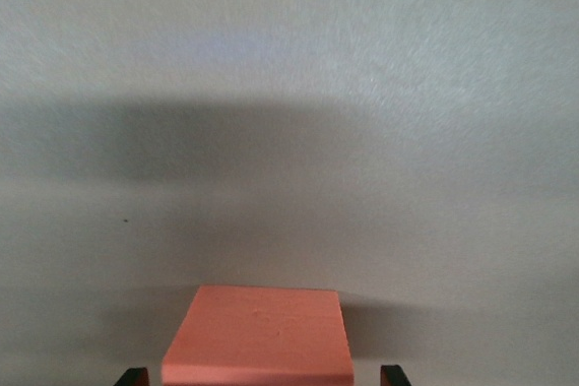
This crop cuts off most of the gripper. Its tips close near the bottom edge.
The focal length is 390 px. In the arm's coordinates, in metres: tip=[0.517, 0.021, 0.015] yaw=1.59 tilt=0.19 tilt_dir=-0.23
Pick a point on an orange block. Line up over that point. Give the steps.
Orange block: at (259, 366)
Where the gripper would land: (265, 371)
Offset right in the picture ≈ 0.002 m
Offset up in the picture ≈ 0.027 m
Picture right, in the arm's axes = (cos(yaw), sin(yaw)) = (cos(1.59), sin(1.59)) = (-0.019, 1.000)
Picture up, in the arm's axes = (-sin(yaw), cos(yaw)) = (-1.000, -0.019)
Move = offset right × picture right + offset up × picture up = 0.002 × (-0.019, 1.000) + 0.027 × (-1.000, -0.019) = (-0.027, 0.001) m
New position = tip + move = (0.517, 0.021) + (-0.027, 0.001) = (0.490, 0.022) m
Length of the move = √((-0.027)² + 0.001²) = 0.027 m
Lined up before moving (within 0.02 m)? 0.027 ≥ 0.02, so no
